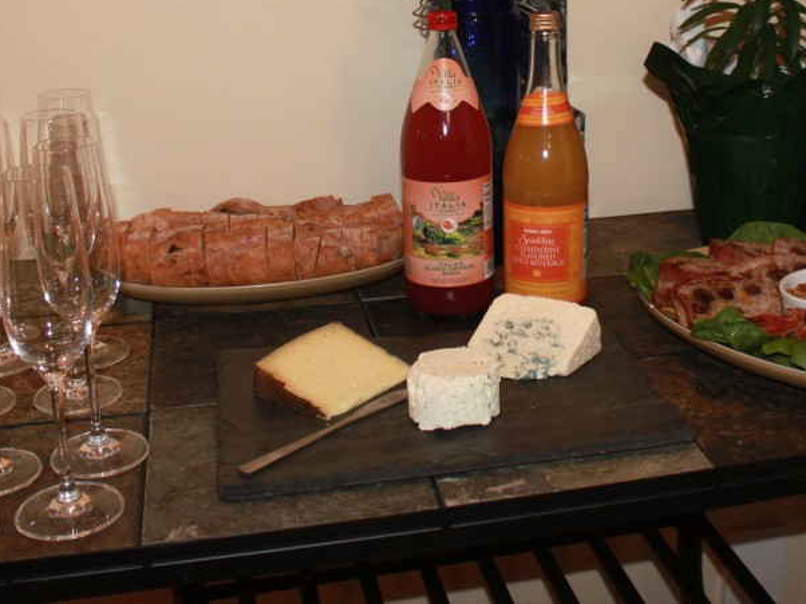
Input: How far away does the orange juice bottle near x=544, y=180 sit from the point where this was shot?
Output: The orange juice bottle near x=544, y=180 sits about 1449 millimetres away.
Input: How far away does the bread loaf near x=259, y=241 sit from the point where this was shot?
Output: The bread loaf near x=259, y=241 sits about 1510 millimetres away.
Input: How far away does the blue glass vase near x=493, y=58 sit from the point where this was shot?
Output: The blue glass vase near x=493, y=58 sits about 1573 millimetres away.
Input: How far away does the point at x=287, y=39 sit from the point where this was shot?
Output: The point at x=287, y=39 sits about 1644 millimetres away.
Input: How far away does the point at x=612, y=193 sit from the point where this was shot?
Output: The point at x=612, y=193 sits about 1787 millimetres away.
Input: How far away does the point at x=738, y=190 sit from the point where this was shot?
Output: The point at x=738, y=190 sits about 1593 millimetres away.
